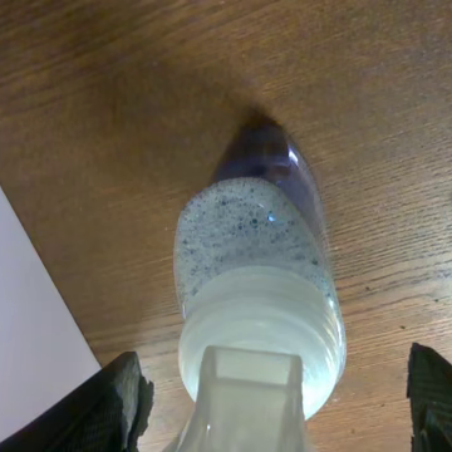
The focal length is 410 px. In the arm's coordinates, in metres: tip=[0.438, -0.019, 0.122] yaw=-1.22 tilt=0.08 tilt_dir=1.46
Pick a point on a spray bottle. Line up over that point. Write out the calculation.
Spray bottle: at (252, 239)
Where the gripper would land: (257, 374)
Offset right in the picture ≈ -0.004 m
Offset up in the picture ≈ 0.022 m
Picture right, in the arm's axes = (cos(yaw), sin(yaw)) = (cos(-1.22), sin(-1.22)) = (0.344, -0.939)
Picture up, in the arm's axes = (-sin(yaw), cos(yaw)) = (0.939, 0.344)
Move = offset right × picture right + offset up × picture up = -0.004 × (0.344, -0.939) + 0.022 × (0.939, 0.344) = (0.019, 0.011) m
Goal = tip + move = (0.438, -0.019) + (0.019, 0.011) = (0.457, -0.008) m
Distance to move = √(0.019² + 0.011²) = 0.022 m
Already lined up (within 0.02 m)? 0.022 ≥ 0.02, so no
